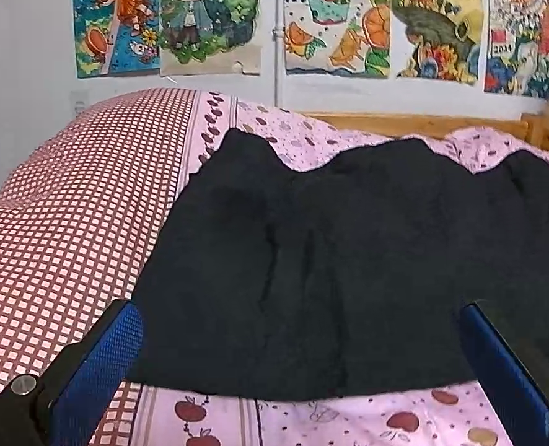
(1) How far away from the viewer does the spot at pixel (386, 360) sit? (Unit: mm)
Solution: 245 millimetres
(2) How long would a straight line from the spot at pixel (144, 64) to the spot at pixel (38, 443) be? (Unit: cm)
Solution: 93.6 centimetres
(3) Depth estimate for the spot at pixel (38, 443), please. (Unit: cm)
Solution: 5.3 centimetres
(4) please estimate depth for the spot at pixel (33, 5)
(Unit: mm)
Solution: 740 millimetres
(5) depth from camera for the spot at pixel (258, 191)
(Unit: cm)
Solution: 39.7 centimetres
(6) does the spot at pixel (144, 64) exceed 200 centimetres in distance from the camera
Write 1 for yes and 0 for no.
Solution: 0
